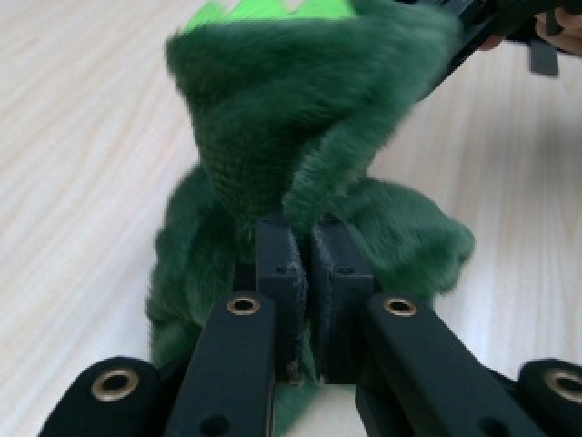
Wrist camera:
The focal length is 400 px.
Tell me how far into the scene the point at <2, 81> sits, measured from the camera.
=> 29 centimeters
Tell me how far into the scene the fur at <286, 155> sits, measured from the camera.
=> 10 centimeters
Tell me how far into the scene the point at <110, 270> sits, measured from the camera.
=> 20 centimeters
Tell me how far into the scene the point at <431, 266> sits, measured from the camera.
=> 14 centimeters
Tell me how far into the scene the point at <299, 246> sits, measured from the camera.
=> 10 centimeters
